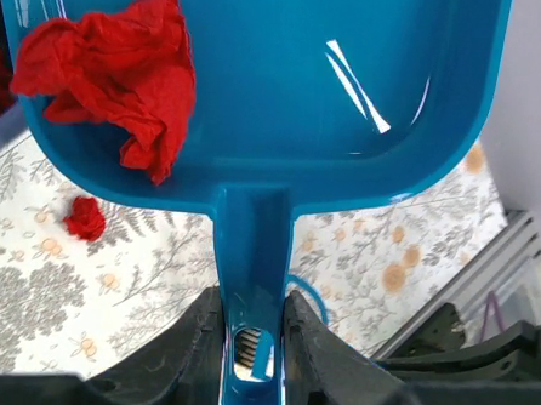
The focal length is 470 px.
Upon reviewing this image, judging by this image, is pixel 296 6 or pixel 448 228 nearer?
pixel 296 6

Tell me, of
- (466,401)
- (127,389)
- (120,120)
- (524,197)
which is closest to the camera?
(466,401)

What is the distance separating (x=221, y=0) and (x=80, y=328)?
1.192ft

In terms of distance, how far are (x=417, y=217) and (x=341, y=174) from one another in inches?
20.59

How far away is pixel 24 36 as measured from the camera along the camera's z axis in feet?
0.37

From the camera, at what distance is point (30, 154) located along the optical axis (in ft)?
1.29

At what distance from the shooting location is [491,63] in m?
0.11

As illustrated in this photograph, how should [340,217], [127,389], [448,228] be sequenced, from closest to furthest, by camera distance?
1. [127,389]
2. [340,217]
3. [448,228]

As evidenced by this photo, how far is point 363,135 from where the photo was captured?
0.13m

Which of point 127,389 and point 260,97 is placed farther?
point 260,97

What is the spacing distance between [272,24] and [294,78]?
1.5 cm

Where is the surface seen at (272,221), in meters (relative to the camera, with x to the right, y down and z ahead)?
(0.000, 0.005, 0.124)

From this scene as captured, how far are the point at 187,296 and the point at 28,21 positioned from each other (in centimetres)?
37.4

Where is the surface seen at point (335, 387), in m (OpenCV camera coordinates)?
(0.010, 0.029, 0.072)

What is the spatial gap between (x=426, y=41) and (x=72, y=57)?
9.0 cm

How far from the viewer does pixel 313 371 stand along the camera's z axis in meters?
0.08

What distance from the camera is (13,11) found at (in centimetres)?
11.1

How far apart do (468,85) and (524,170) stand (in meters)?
0.68

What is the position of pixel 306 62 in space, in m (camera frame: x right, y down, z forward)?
(0.010, -0.037, 0.130)

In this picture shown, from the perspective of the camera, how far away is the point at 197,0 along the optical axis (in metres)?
0.13

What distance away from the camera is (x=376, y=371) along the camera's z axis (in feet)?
0.27

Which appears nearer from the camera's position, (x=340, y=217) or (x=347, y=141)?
(x=347, y=141)

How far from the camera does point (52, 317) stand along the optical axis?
39.9 centimetres
